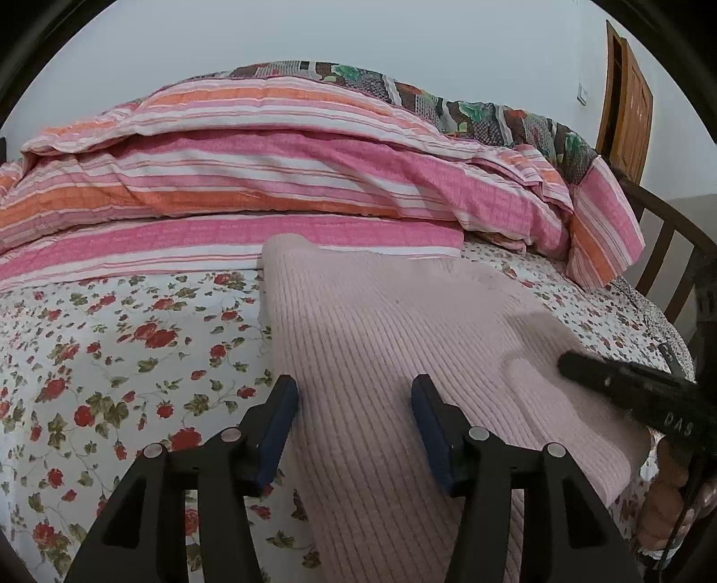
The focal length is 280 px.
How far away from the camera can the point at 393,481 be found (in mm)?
91

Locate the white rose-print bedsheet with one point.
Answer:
(112, 341)

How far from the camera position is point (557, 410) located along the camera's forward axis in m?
0.113

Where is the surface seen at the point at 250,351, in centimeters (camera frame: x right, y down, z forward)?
(-7.2, 2.8, 18.1)

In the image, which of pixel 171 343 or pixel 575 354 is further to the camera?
pixel 171 343

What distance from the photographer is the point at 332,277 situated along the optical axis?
0.199 meters

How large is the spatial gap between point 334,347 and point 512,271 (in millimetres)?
365

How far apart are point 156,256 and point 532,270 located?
56.3 cm

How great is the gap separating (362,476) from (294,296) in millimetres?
118

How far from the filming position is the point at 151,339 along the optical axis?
16.7cm

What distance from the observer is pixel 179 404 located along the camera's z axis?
0.132 meters

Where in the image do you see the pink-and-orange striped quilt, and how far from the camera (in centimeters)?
(269, 180), 29.7 centimeters

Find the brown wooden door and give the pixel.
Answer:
[628, 103]

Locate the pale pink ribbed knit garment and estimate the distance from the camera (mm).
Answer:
[403,341], 151 mm

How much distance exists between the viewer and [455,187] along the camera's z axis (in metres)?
0.354

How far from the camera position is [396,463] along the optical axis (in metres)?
0.097

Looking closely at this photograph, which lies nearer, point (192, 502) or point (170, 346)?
point (192, 502)

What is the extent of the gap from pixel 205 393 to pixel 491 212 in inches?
17.86

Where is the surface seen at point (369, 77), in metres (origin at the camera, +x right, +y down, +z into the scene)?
(0.029, -0.443, 0.380)

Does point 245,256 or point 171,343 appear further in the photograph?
point 245,256

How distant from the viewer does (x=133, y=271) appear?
8.81 inches
